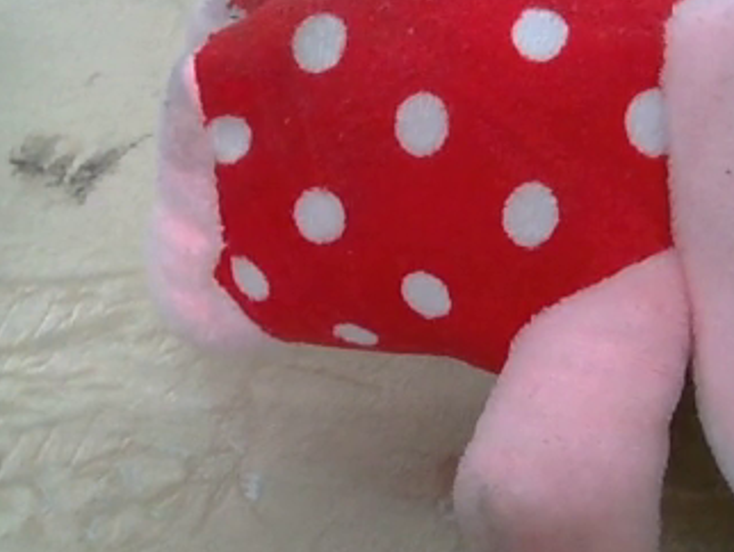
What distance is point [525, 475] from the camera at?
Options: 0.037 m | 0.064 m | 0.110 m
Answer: 0.110 m
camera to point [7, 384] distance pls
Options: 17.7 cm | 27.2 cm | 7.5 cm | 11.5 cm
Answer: 17.7 cm
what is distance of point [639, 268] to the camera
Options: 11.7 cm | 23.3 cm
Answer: 11.7 cm
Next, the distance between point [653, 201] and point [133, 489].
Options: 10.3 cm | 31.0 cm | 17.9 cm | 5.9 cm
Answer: 10.3 cm
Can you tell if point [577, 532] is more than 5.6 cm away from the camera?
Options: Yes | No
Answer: Yes
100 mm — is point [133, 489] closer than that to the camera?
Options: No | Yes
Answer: No
